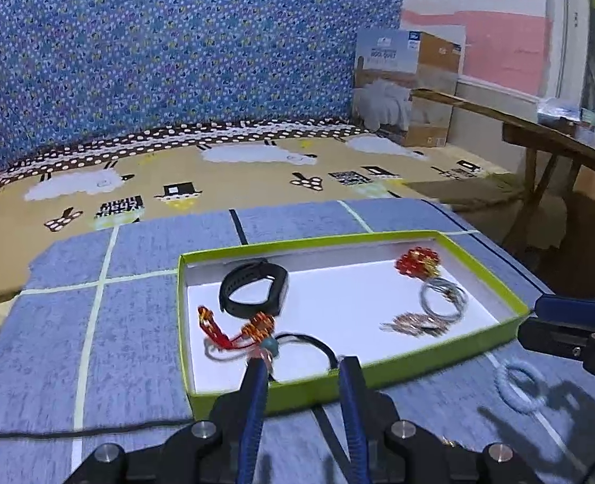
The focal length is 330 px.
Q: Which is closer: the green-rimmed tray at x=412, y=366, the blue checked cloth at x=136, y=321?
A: green-rimmed tray
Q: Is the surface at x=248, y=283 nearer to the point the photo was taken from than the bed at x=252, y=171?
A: yes
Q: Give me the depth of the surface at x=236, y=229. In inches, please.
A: 15.2
